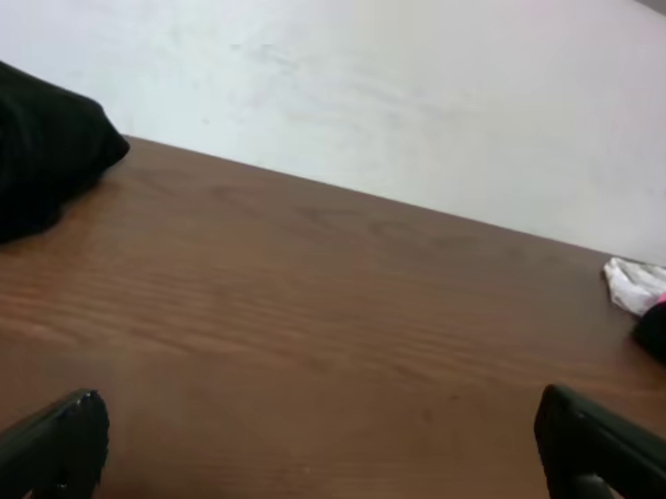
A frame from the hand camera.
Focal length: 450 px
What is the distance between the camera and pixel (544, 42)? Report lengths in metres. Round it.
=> about 0.62 m
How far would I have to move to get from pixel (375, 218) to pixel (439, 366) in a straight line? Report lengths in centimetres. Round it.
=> about 26 cm
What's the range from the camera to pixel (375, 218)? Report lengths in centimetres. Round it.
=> about 61 cm
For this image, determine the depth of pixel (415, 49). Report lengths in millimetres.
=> about 583 mm
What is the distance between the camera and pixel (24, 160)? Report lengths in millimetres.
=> about 322 mm
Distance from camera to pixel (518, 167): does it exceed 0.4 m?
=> yes
